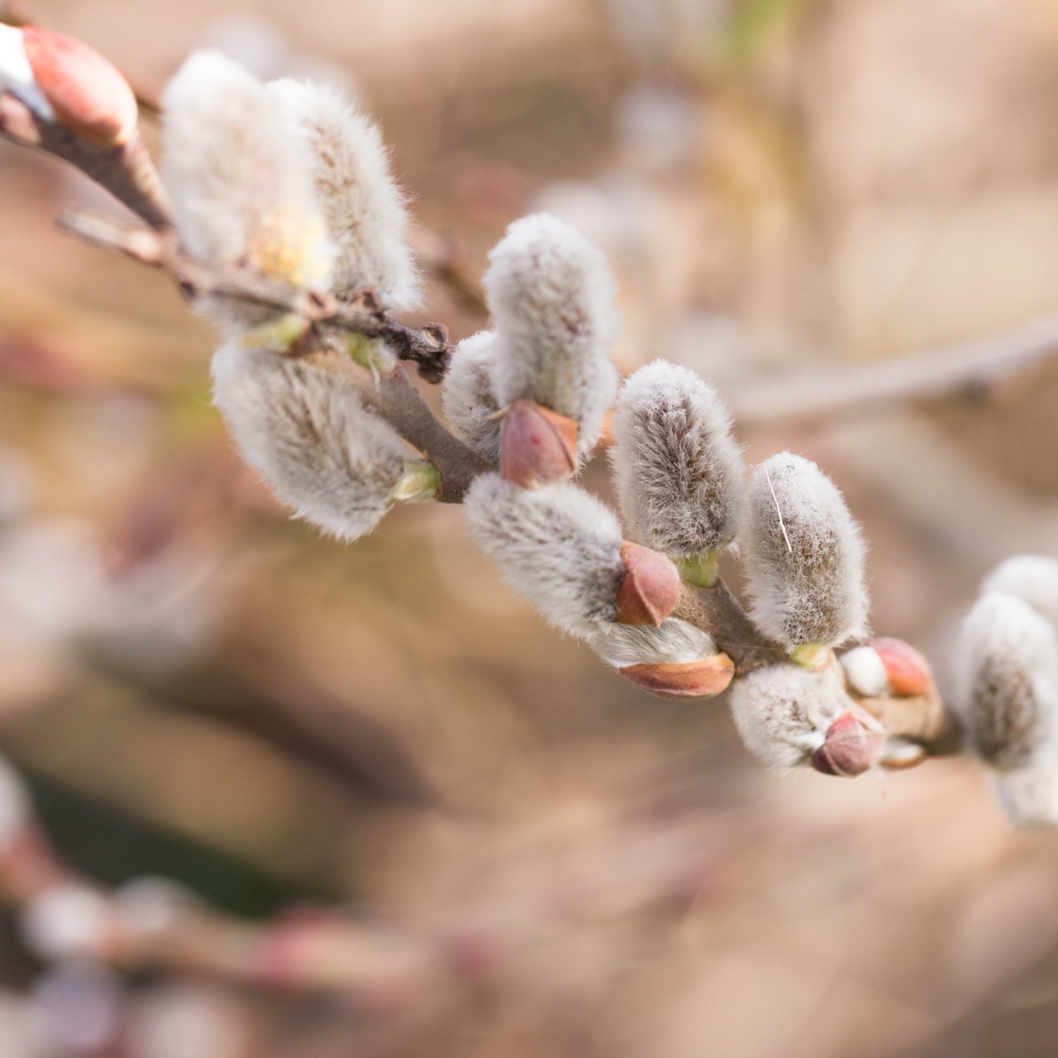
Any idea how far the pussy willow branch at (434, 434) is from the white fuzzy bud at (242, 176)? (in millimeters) roughly 26 millimeters
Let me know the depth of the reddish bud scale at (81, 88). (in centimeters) 9.4 centimeters or so.
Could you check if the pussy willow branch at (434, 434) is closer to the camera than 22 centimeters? yes
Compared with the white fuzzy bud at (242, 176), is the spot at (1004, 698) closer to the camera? no
